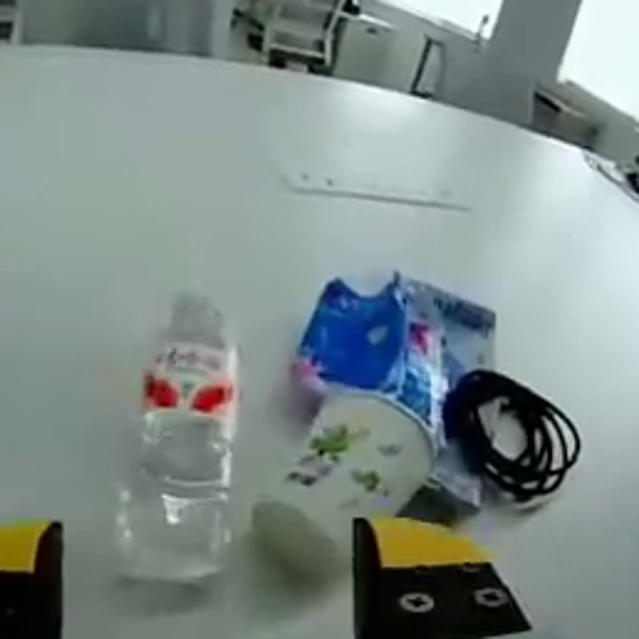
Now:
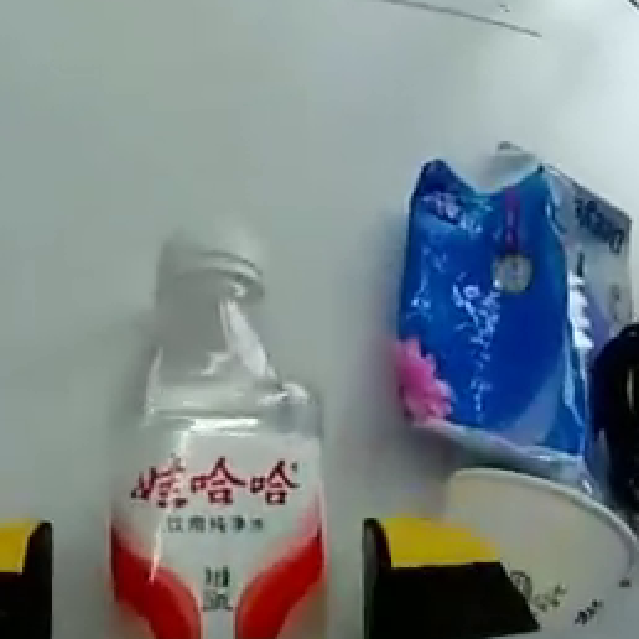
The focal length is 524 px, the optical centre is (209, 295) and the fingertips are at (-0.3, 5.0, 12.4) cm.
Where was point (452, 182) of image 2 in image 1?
[345, 290]
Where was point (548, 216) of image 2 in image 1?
[399, 303]
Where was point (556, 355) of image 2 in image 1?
[395, 366]
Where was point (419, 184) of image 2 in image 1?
[326, 292]
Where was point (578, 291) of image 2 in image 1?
[441, 354]
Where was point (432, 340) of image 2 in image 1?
[318, 362]
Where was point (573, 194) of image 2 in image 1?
[432, 296]
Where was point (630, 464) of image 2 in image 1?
[484, 451]
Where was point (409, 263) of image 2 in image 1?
[309, 330]
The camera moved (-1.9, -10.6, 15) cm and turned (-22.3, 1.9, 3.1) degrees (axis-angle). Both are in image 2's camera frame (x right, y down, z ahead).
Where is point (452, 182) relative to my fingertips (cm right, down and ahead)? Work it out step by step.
Same point in image 1: (345, 290)
Lens distortion: too large to triangulate
Depth by eye ≈ 20.7 cm
Right of the camera ≈ 10.6 cm
Down from the camera ≈ -4.9 cm
Offset = (right, down, depth) - fingertips = (10.6, -4.9, 20.7) - (-0.3, 5.0, 12.4) = (10.9, -9.9, 8.3) cm
Between the fingers? no
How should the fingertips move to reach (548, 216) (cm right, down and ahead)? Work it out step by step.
Same point in image 1: (399, 303)
Lens distortion: too large to triangulate
Depth by eye ≈ 17.9 cm
Right of the camera ≈ 13.8 cm
Down from the camera ≈ -3.2 cm
Offset = (right, down, depth) - fingertips = (13.8, -3.2, 17.9) - (-0.3, 5.0, 12.4) = (14.1, -8.2, 5.5) cm
Between the fingers? no
